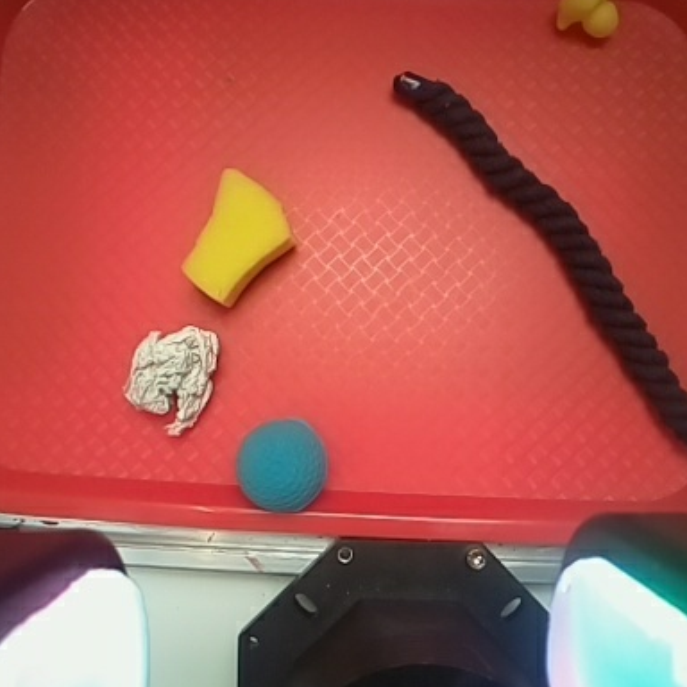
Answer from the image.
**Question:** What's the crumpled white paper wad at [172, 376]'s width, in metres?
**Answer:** Roughly 0.040 m.

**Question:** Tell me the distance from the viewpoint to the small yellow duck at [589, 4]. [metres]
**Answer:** Roughly 0.286 m.

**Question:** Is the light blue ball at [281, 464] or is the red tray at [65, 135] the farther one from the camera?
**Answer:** The red tray.

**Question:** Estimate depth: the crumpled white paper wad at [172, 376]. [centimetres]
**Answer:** Roughly 28.3 cm.

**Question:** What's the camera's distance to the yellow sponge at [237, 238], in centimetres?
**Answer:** Roughly 27.3 cm.

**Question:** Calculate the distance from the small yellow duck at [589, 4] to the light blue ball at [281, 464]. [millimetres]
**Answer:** Roughly 275 mm.

